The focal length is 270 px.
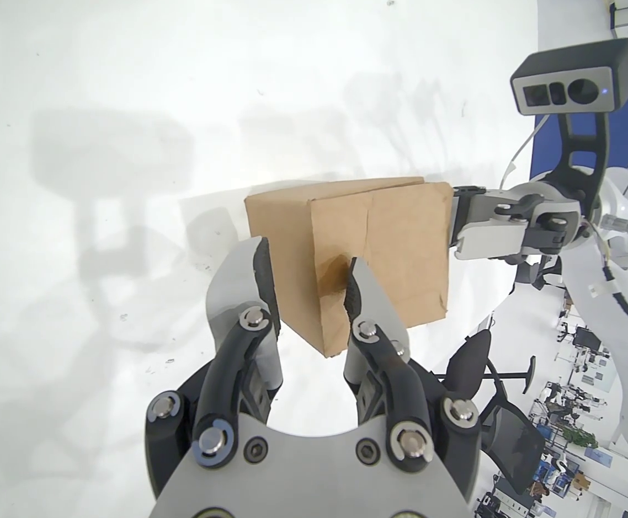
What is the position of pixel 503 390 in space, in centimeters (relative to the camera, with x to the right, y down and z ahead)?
(107.3, 74.4, 142.9)

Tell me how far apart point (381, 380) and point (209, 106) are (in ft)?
0.548

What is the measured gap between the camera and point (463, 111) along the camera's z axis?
12.71 inches

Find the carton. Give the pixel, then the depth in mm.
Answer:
[386, 244], 138 mm

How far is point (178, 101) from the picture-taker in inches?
5.58

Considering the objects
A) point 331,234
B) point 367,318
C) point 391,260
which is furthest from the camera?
point 391,260

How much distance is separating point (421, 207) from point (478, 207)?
0.352 feet

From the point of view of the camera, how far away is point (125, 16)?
0.120 m

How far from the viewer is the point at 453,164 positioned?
33.2 centimetres

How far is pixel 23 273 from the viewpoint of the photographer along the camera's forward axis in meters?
0.113

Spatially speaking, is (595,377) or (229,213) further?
(595,377)

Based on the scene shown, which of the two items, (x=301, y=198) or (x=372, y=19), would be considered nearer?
(x=301, y=198)

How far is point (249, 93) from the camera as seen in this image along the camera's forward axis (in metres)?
0.165

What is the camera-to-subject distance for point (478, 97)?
340 mm

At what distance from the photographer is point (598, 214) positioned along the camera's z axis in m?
0.206

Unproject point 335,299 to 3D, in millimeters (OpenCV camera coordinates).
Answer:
(11, 20, 134)

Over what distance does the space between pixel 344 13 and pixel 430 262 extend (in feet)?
0.649
